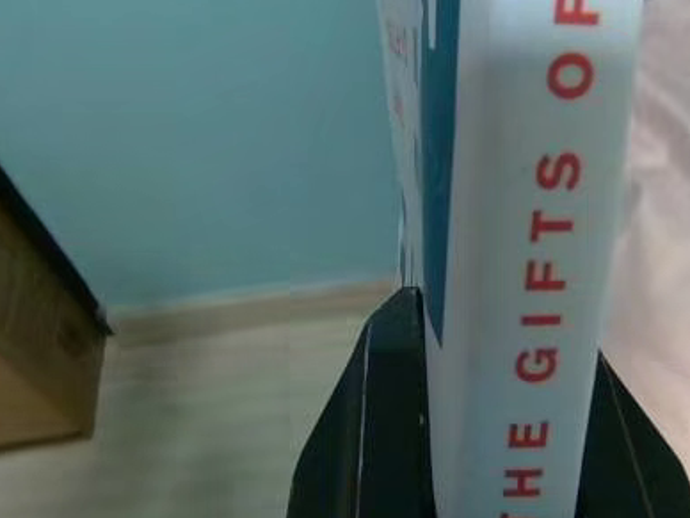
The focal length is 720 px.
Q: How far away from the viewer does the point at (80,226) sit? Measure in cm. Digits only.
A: 77.8
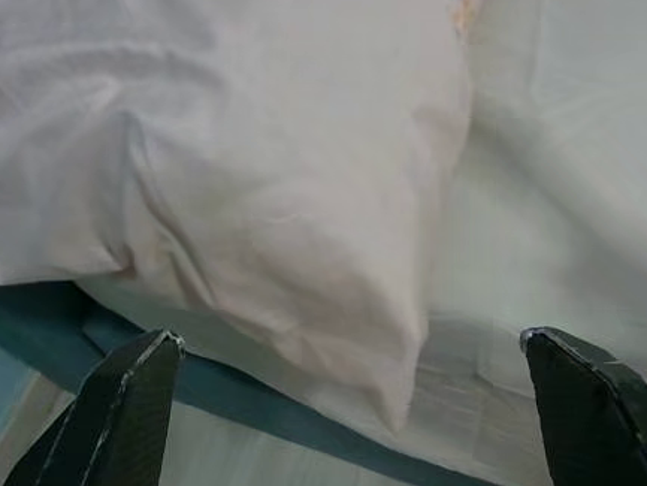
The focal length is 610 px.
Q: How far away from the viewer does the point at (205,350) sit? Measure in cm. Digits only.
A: 52.6
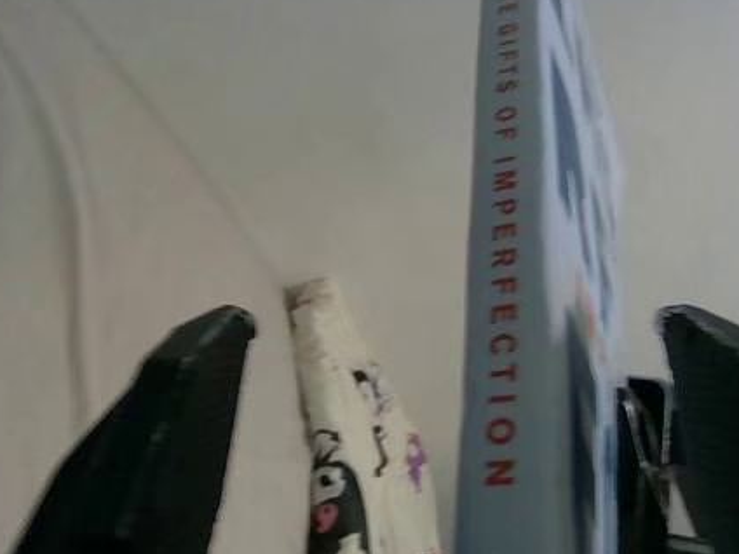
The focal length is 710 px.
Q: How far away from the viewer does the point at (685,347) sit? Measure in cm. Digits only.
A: 9.9
